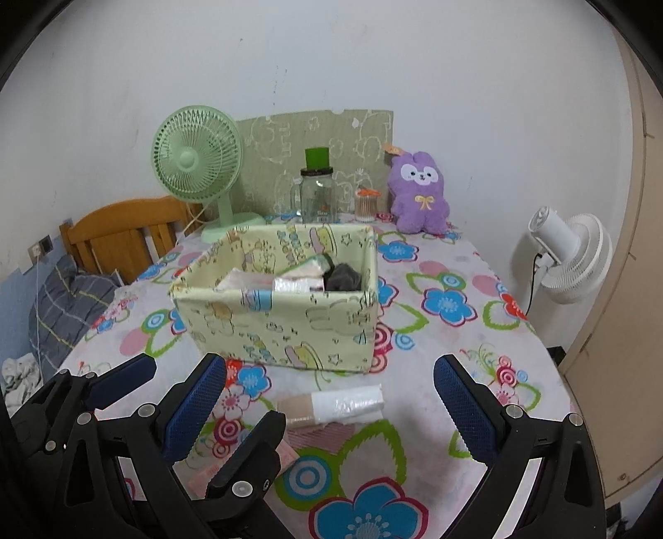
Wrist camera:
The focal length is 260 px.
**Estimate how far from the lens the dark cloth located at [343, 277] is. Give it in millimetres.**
Roughly 277 millimetres.

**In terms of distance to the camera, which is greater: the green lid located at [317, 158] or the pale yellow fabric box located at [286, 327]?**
My answer is the green lid.

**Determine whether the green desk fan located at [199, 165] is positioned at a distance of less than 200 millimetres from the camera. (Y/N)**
N

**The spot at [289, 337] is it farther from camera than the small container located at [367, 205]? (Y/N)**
N

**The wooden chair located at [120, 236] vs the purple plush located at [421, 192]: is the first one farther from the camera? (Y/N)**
Y

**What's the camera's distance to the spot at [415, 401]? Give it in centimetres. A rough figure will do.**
It's about 21 centimetres away.

